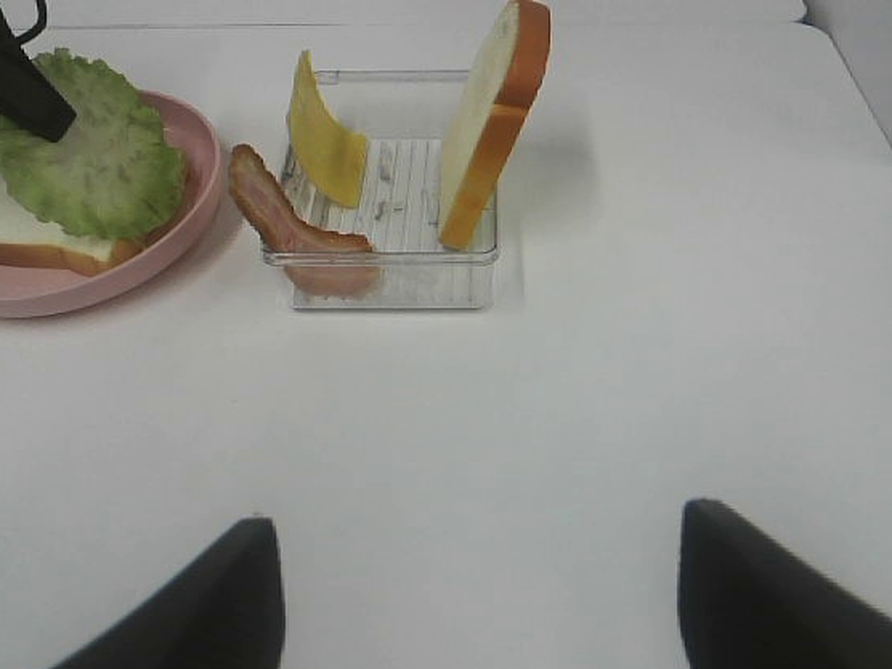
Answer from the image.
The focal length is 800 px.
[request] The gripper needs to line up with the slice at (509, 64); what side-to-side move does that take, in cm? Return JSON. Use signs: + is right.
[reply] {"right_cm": 2.7}
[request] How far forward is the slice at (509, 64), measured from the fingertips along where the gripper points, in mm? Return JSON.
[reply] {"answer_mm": 327}
